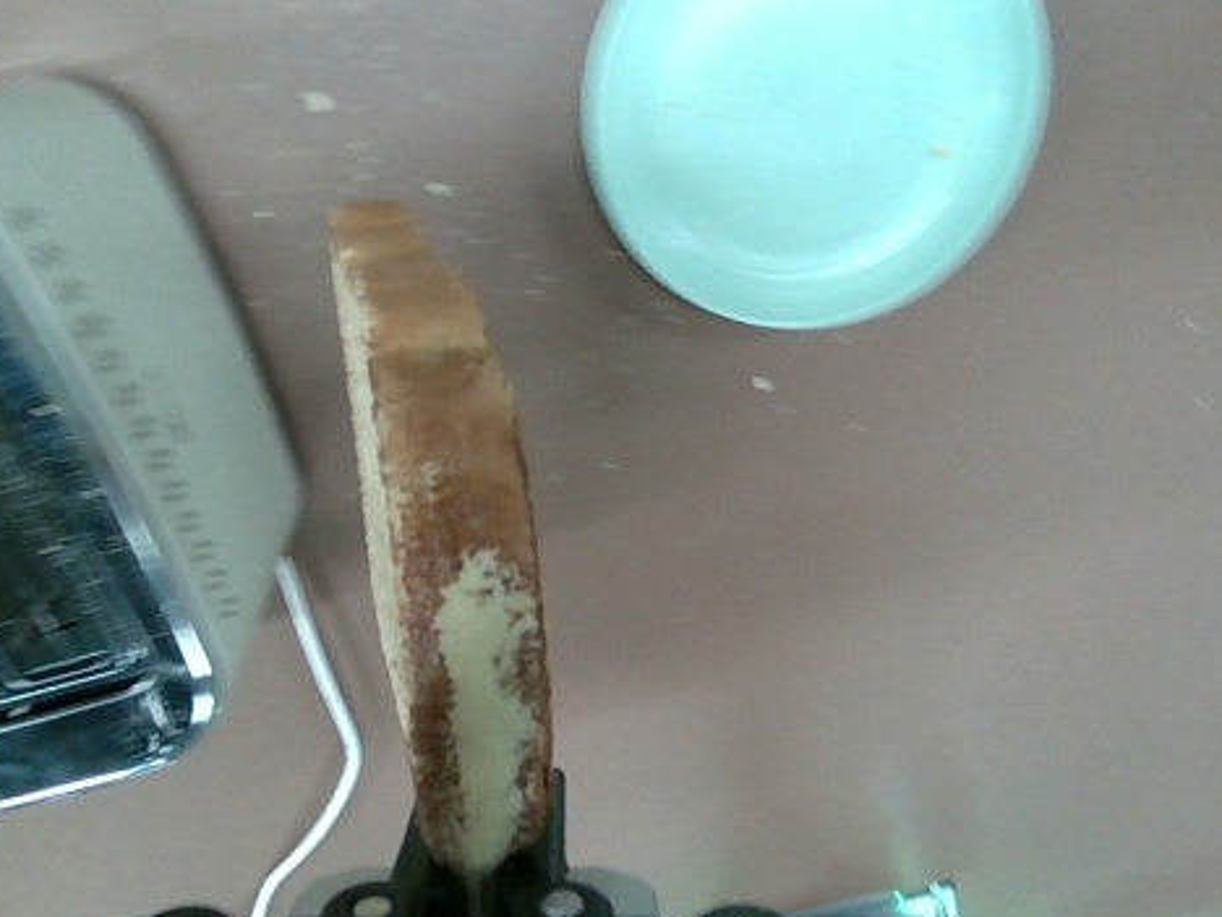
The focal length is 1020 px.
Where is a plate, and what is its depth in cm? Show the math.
Position in the image: (815, 97)
Edges: (583, 90), (1048, 90)
Apparent size = 1048 − 583 = 465 px
Real size ≈ 20.4 cm
Depth = focal length × real size / apparent size = 1020 × 20.4 / 465 = 44.7 cm
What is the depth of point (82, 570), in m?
0.343
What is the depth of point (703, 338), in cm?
50.4
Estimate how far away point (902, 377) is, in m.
0.516
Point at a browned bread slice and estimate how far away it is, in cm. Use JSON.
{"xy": [445, 476], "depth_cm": 10.0}
